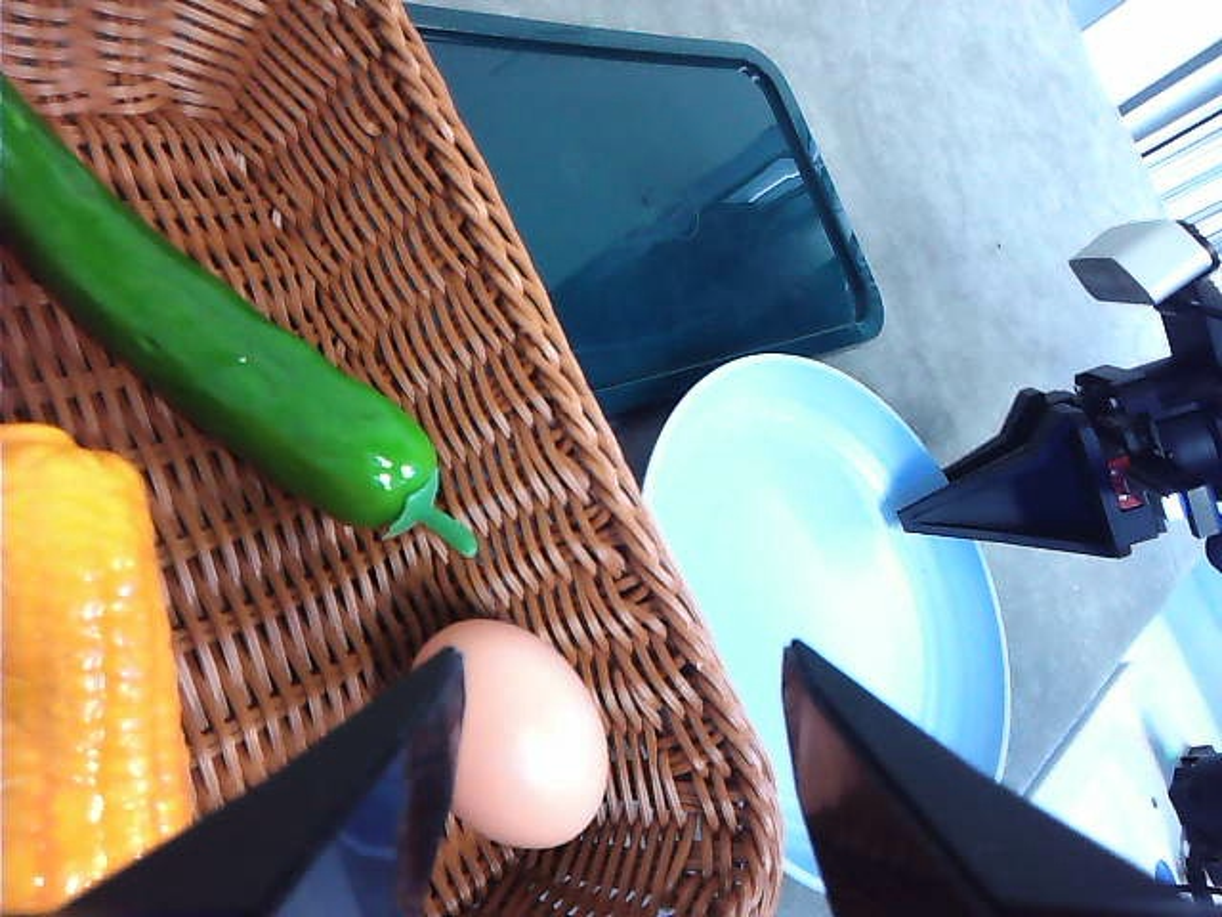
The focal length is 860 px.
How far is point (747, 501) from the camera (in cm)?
35.0
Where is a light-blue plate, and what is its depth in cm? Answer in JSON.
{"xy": [783, 472], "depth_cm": 36.9}
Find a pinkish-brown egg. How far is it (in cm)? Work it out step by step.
Pixel: (531, 749)
Edges: (491, 622), (547, 846)
Size in pixels = √((547 − 491)² + (846 − 622)²) = 231 px
True size ≈ 5.6 cm
Distance = focal length × true size ÷ size in pixels = 860 × 5.6 ÷ 231 = 20.8 cm
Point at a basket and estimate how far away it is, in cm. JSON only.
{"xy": [287, 138], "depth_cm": 25.3}
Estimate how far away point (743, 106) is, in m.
0.444
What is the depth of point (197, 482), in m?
0.221
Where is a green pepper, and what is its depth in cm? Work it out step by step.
Pixel: (329, 438)
Edges: (167, 398), (247, 302)
Size in pixels = √((247 − 167)² + (398 − 302)²) = 125 px
True size ≈ 3.0 cm
Distance = focal length × true size ÷ size in pixels = 860 × 3.0 ÷ 125 = 20.6 cm
